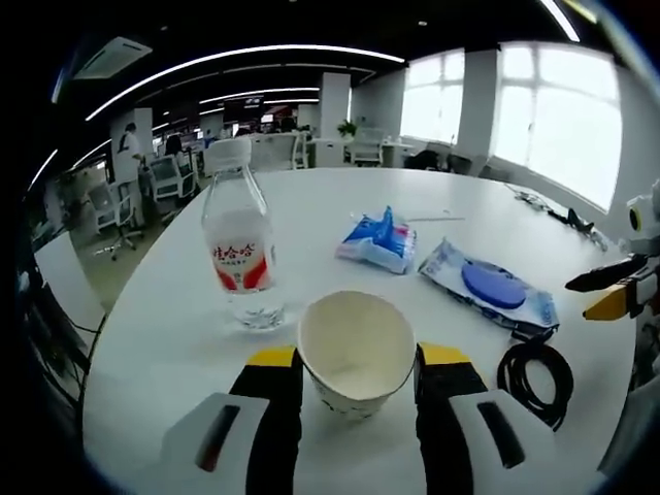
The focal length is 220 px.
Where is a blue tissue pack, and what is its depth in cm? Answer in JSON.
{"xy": [378, 250], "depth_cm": 28.6}
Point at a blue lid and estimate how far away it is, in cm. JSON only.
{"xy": [491, 284], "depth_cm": 26.1}
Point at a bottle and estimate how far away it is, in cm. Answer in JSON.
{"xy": [237, 227], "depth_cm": 13.4}
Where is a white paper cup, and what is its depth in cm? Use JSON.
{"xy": [356, 340], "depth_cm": 13.0}
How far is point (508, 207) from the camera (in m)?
0.674
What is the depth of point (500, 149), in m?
2.050
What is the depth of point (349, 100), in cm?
458.8
